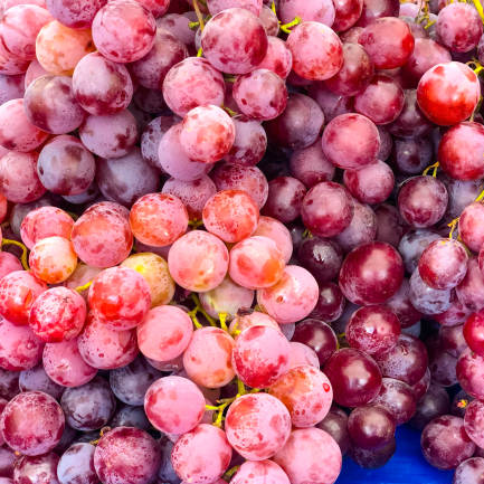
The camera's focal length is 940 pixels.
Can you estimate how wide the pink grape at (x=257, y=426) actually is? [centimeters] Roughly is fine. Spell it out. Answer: Two centimetres.
